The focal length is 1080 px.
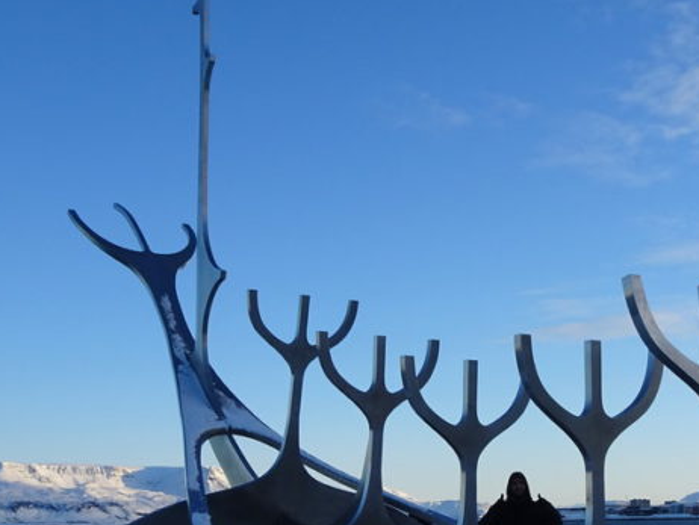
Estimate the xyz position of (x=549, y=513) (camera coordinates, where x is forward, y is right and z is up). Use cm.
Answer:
(1329, 253, -318)

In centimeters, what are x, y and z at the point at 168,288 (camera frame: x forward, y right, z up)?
(1499, -241, -37)

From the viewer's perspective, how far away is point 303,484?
13.4 metres

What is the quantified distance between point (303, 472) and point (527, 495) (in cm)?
287

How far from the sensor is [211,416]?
13.4 meters

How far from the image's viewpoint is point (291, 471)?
13.4 m

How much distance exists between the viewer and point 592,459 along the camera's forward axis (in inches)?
397

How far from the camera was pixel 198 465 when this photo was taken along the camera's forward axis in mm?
12169

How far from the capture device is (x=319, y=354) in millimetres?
14185

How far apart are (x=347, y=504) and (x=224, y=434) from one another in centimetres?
193

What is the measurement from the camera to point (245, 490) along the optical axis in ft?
43.2

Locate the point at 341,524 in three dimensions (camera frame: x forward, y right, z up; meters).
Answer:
(13.40, -0.12, -3.29)

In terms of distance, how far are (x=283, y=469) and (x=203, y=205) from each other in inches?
167

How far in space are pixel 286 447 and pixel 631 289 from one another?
21.0 ft

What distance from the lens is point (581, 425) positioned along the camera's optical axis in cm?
1018

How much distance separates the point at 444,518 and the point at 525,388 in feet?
15.5

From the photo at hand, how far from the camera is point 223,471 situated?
592 inches
